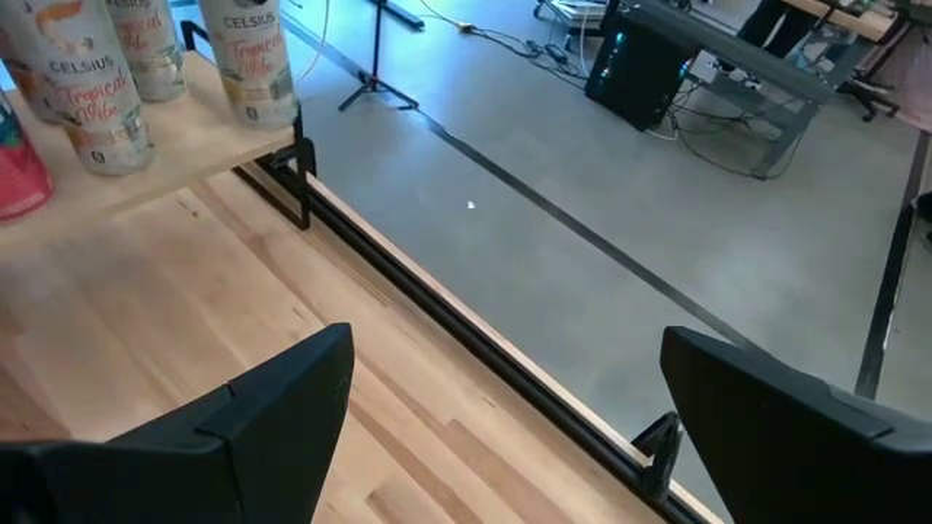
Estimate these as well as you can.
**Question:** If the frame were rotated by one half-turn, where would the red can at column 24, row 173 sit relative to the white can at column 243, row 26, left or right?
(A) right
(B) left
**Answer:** (A)

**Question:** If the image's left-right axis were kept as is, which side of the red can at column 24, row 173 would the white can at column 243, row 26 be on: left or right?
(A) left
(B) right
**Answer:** (B)

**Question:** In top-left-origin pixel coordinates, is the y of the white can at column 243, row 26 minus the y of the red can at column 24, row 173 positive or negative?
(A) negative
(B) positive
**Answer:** (A)

